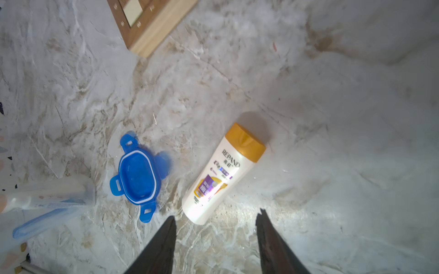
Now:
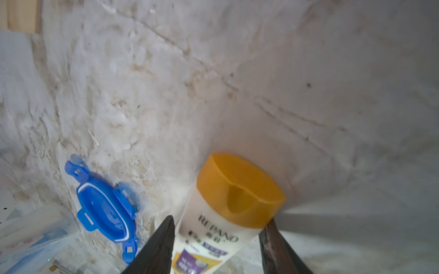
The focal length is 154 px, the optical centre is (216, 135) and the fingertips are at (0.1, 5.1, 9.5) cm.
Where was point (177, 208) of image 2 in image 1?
[200, 168]
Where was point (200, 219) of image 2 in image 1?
[223, 151]
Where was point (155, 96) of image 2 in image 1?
[208, 97]
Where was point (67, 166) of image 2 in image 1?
[123, 138]
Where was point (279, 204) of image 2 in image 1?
[263, 151]
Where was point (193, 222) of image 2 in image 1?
[218, 155]
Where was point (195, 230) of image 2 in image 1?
[218, 160]
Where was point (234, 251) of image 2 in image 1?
[235, 177]
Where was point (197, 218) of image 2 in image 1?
[221, 152]
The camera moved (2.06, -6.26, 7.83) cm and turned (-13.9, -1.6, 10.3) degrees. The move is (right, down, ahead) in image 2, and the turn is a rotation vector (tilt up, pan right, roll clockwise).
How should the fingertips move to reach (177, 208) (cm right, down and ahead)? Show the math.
Match in image 1: (200, 168)
Lens distortion: small
With the camera's turn undone = (200, 168) rotated by (13.9, 1.6, -10.3) degrees = (207, 132)
Disparity in y = 132 - 208 = -76 px
Pixels from centre = 132 - 135 = -3 px
Depth = (focal length * move down - pixels from centre * move ahead) / disparity = (154 * (-6.26) - (-3) * 7.83) / (-76) = (-964.04 - (-23.49)) / (-76) = -940.55 / (-76) = 12.4 cm
Right of the camera ~ -3.1 cm
Down from the camera ~ 5.5 cm
Offset = (right, down, depth) - fingertips = (-3.1, 5.5, 12.4) - (0.1, 5.1, 9.5) = (-3.2, 0.4, 2.9) cm
If I closed now, would that point be between the fingertips? no
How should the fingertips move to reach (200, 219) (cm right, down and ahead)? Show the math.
Match in image 1: (223, 151)
Lens distortion: small
With the camera's turn undone = (223, 151) rotated by (13.9, 1.6, -10.3) degrees = (227, 112)
Disparity in y = 112 - 219 = -107 px
Pixels from centre = 112 - 135 = -23 px
Depth = (focal length * move down - pixels from centre * move ahead) / disparity = (154 * (-6.26) - (-23) * 7.83) / (-107) = (-964.04 - (-180.09)) / (-107) = -783.95 / (-107) = 7.3 cm
Right of the camera ~ -0.7 cm
Down from the camera ~ 3.7 cm
Offset = (right, down, depth) - fingertips = (-0.7, 3.7, 7.3) - (0.1, 5.1, 9.5) = (-0.8, -1.4, -2.2) cm
If I closed now, would that point be between the fingertips? no
